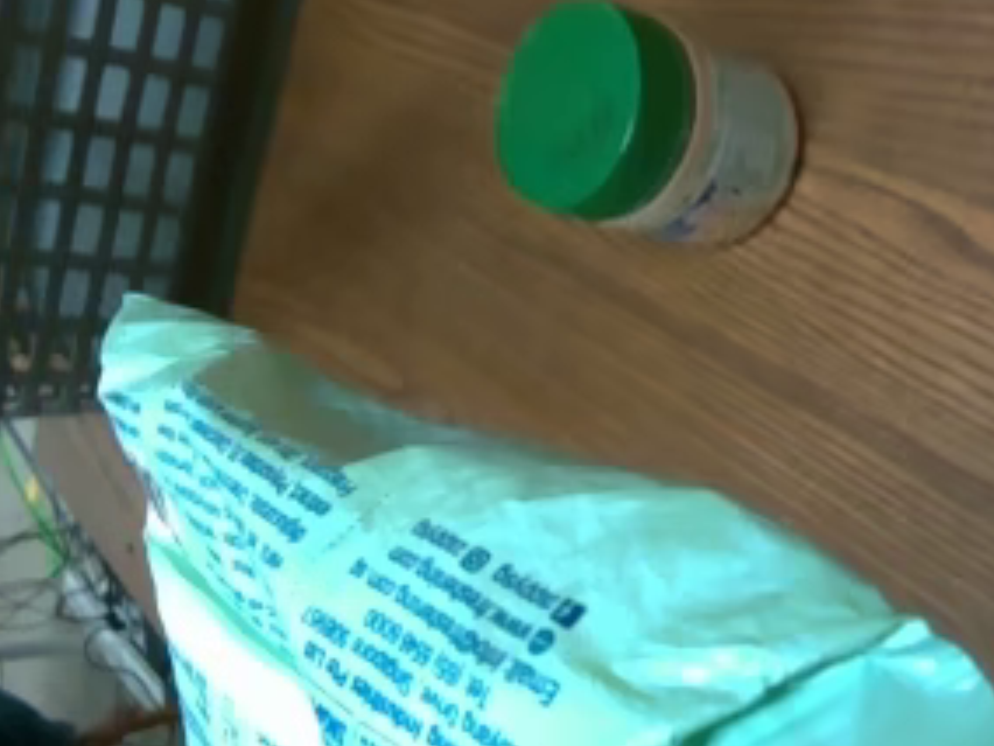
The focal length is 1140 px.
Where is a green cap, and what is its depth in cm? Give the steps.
Pixel: (596, 92)
Edges: (558, 213), (631, 12)
Apparent size = sqrt((631 - 558)^2 + (213 - 12)^2) = 214 px
Physical size ≈ 6.3 cm
Distance from the camera = focal length * physical size / apparent size = 1140 * 6.3 / 214 = 33.6 cm
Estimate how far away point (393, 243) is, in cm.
55.9
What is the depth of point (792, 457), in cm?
39.0
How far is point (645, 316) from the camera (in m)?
0.440
